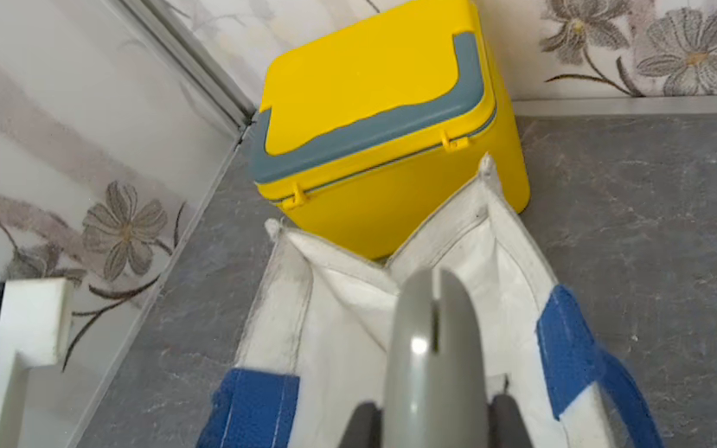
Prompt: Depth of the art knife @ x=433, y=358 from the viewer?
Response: Roughly 8.3 centimeters

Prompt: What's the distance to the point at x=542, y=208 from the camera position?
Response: Roughly 52.6 centimeters

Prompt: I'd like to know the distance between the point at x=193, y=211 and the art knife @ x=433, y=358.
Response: Roughly 77.4 centimeters

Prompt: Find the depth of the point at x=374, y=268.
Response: Roughly 31.3 centimeters

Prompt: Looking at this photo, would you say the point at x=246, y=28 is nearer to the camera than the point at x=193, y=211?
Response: Yep

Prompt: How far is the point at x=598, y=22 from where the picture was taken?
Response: Roughly 50.1 centimeters

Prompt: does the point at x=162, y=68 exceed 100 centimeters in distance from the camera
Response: Nope

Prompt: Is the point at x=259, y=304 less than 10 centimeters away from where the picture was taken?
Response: Nope

